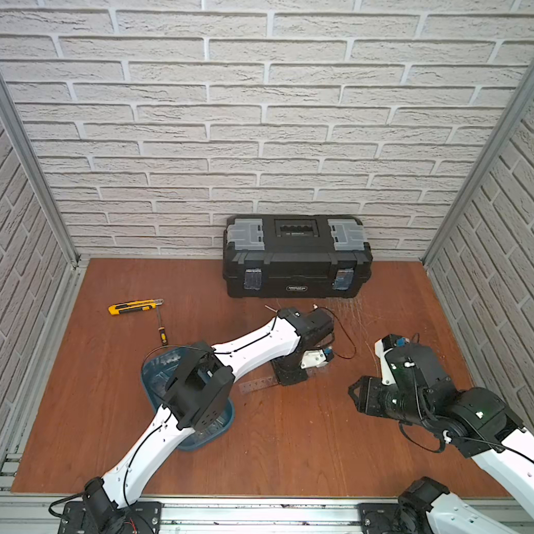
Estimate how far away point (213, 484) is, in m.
0.81
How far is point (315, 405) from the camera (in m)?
0.92
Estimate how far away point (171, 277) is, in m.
1.18
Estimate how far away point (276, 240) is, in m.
1.03
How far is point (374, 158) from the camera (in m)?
0.99
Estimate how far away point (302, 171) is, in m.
1.03
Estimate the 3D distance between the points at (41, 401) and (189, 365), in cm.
53.2
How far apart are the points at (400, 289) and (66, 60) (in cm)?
107.7
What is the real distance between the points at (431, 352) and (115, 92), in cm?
85.5
